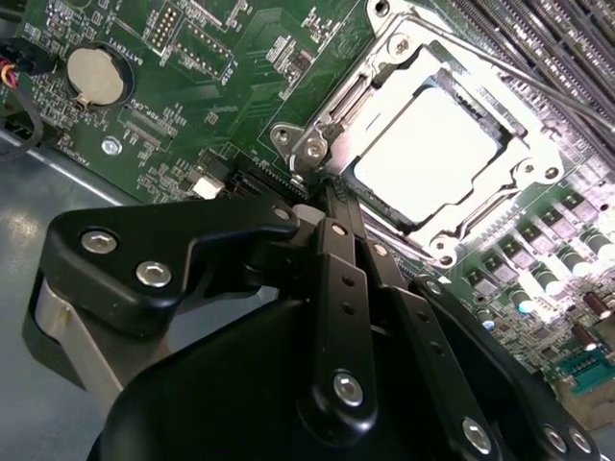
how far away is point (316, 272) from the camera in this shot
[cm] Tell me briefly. The depth is 10 centimetres.
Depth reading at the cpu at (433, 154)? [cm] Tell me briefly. I'd say 14 centimetres.
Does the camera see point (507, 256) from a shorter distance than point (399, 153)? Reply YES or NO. NO
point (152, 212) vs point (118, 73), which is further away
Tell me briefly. I'd go with point (118, 73).
